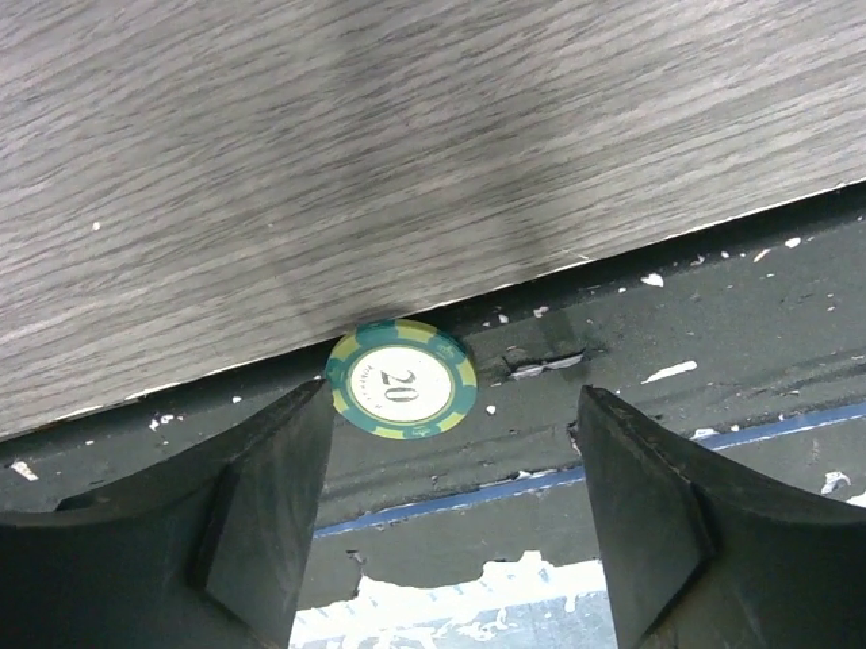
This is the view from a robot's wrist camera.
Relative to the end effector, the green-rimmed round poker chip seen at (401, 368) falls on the left.
